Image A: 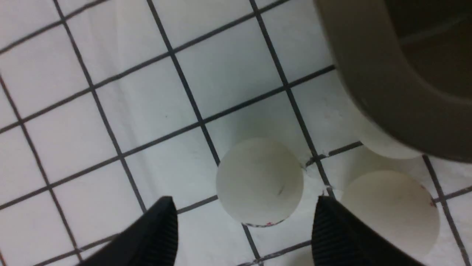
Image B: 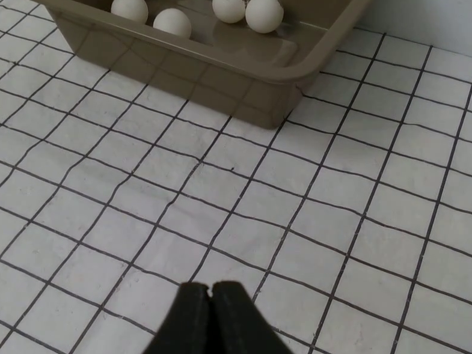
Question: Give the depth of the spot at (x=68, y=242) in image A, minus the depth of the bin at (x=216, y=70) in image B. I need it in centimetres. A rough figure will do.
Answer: -28 centimetres.

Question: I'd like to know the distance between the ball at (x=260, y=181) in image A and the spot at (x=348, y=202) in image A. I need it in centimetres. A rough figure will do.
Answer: 4 centimetres.

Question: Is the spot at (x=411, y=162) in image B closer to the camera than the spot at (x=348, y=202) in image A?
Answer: No.

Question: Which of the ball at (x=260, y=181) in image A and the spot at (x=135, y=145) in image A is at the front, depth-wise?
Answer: The ball at (x=260, y=181) in image A.

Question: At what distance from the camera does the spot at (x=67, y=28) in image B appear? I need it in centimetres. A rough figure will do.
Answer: 54 centimetres.

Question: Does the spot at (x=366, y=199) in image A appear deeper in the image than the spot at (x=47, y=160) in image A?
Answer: No.

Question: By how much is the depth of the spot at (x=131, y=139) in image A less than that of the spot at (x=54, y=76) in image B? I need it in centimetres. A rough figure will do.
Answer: 39 centimetres.

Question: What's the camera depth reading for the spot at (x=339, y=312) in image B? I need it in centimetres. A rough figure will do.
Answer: 39 centimetres.

